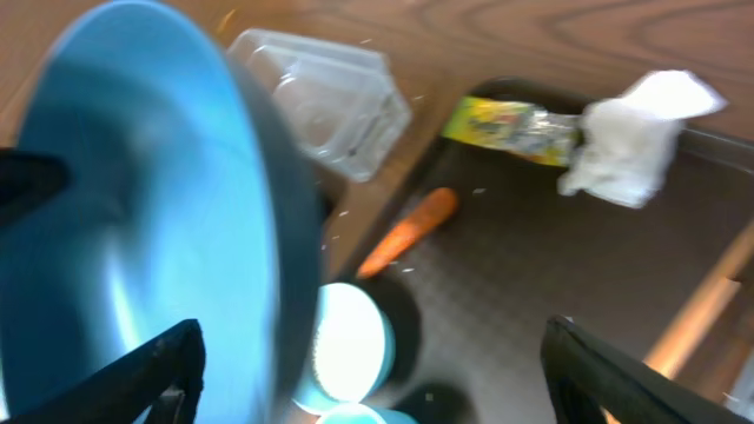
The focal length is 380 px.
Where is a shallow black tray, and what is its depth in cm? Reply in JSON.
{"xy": [540, 253], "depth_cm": 34.5}
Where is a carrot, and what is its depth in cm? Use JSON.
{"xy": [438, 205], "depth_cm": 38.8}
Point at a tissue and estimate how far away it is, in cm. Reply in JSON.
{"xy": [632, 123], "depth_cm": 32.7}
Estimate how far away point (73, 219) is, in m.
0.203
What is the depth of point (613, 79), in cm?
37.4
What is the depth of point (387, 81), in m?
0.423
